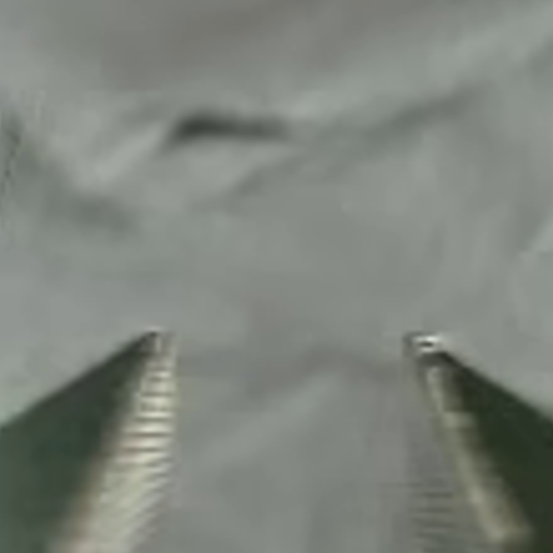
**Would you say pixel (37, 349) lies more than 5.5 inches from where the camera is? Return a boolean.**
True

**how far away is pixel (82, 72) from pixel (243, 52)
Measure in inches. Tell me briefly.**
About 1.2 inches, straight-line.

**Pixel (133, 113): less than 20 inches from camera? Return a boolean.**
True

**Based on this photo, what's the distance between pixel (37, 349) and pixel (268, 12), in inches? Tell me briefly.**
Estimated: 3.2 inches.

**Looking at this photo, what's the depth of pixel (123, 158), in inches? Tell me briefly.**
Somewhere near 9.0 inches.

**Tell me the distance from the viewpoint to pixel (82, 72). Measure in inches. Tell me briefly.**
8.4 inches, roughly.

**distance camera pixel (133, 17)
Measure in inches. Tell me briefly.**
Approximately 8.4 inches.

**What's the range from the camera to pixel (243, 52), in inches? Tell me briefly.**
Approximately 8.9 inches.

